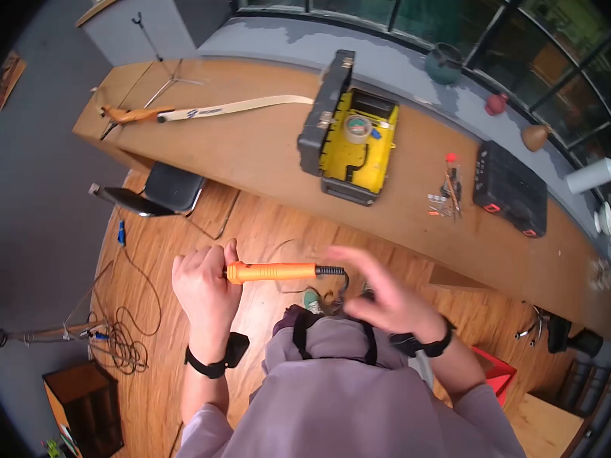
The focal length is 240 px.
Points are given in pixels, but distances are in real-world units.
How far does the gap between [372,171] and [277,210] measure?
0.900 meters

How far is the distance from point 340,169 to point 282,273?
55.8cm

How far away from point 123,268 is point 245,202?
1194 mm

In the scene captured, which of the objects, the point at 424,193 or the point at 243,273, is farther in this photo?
the point at 424,193

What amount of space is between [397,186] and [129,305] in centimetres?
202.6

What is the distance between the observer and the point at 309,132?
0.468m

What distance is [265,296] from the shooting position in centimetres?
144.6

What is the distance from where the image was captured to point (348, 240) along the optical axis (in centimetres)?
147.3

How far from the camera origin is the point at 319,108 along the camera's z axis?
48.0 centimetres

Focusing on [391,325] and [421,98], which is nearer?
[391,325]

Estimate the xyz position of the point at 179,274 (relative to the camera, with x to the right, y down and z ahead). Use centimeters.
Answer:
(-15.8, 5.5, 26.0)

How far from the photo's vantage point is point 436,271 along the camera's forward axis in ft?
4.687

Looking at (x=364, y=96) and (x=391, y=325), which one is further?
(x=364, y=96)

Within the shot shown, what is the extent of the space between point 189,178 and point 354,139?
862mm

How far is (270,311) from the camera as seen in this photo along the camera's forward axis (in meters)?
1.390

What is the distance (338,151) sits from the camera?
0.741 metres

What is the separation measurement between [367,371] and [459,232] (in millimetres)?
633

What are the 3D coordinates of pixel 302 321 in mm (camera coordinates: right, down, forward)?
(-10, 247, 593)

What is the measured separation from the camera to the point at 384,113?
751 mm

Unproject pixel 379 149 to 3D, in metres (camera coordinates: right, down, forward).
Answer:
(0.255, -0.278, 0.752)

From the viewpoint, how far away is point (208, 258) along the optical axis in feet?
0.897
